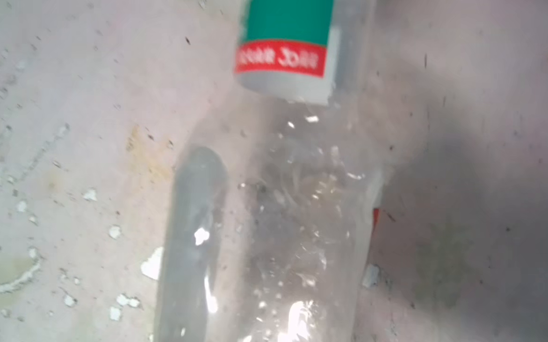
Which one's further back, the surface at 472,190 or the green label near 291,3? The surface at 472,190.
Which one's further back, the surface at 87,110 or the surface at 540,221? The surface at 87,110.
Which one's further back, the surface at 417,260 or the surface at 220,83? The surface at 220,83.
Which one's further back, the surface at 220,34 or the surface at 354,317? The surface at 220,34.
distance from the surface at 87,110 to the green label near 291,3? About 13.7 cm.
